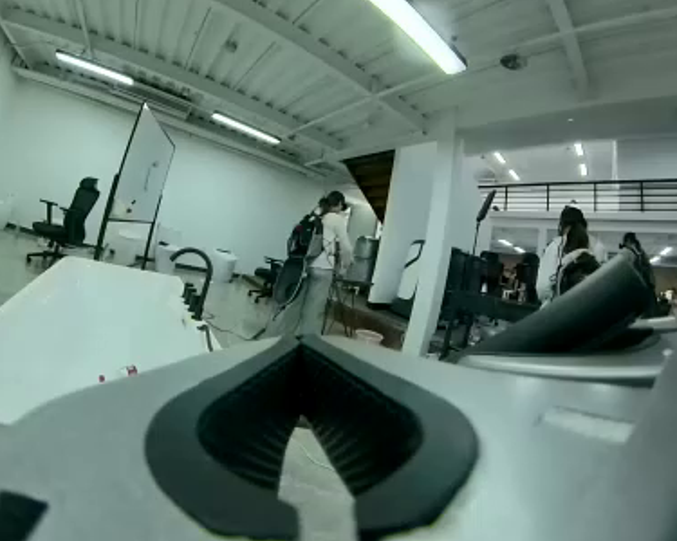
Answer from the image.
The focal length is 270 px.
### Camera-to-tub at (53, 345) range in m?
Around 0.83 m.

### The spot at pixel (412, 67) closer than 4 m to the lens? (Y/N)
Y

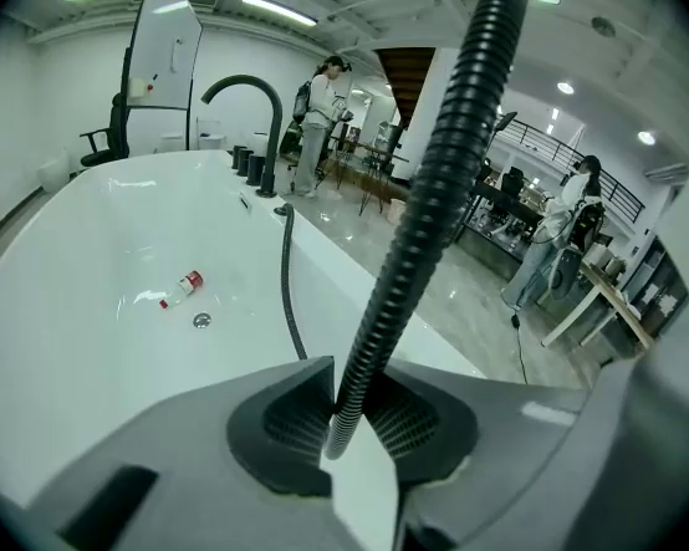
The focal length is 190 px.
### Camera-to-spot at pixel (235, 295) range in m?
Around 0.60 m.

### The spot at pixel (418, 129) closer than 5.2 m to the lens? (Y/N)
Y

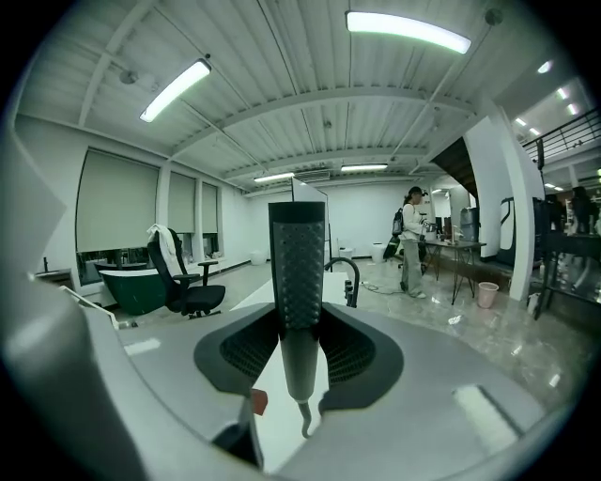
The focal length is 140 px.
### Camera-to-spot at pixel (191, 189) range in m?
Around 3.03 m.

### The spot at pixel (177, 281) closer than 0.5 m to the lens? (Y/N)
N

